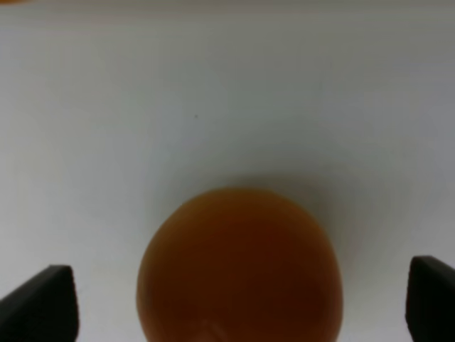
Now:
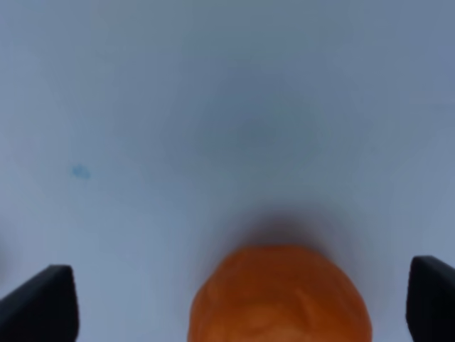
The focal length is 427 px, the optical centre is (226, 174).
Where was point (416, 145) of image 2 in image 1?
out of view
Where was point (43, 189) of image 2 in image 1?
out of view
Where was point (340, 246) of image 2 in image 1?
out of view
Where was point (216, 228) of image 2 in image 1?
out of view
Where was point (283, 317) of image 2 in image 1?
out of view
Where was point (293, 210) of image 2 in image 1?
out of view
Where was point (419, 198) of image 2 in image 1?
out of view
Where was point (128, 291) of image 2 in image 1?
out of view
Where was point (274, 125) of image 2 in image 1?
out of view
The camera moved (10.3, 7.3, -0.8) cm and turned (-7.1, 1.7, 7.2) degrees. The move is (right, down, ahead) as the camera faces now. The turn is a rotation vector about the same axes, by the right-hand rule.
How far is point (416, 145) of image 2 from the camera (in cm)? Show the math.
Same point in image 1: out of view, so can't triangulate
Depth ≈ 18.8 cm
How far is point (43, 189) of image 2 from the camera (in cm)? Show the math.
Same point in image 1: out of view, so can't triangulate
Depth ≈ 19.3 cm
